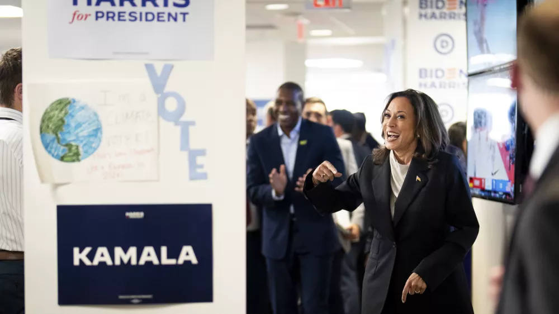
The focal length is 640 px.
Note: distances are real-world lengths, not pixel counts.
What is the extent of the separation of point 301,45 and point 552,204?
13.5 metres

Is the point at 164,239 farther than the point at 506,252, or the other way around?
the point at 164,239

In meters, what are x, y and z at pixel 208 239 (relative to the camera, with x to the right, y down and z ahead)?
(-0.30, 0.35, 2.75)

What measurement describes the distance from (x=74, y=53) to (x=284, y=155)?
6.21ft

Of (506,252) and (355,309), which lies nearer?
(506,252)

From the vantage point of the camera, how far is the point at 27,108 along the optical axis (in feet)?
8.75

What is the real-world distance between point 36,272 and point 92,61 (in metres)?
0.93

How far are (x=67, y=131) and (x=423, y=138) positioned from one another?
1593 millimetres

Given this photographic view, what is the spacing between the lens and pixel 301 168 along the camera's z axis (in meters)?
4.18

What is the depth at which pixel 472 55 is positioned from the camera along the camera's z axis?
13.2 feet

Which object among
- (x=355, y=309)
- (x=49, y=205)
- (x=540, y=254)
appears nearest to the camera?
(x=540, y=254)

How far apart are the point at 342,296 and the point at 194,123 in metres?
2.94

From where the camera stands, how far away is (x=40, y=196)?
106 inches

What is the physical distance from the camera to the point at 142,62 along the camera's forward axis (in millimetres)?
2713

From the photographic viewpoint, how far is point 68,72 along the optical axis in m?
2.69

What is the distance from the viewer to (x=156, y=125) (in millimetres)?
2723

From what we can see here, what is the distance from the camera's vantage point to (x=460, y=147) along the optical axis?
16.6 ft

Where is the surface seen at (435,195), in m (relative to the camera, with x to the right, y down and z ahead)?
(0.71, 0.17, 2.90)

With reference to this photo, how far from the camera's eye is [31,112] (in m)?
2.66

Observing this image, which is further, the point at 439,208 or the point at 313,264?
the point at 313,264

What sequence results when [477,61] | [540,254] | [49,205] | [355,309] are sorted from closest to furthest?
[540,254] → [49,205] → [477,61] → [355,309]

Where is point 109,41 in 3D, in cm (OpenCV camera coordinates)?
(-72, -49, 270)

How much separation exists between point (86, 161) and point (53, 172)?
0.14 meters
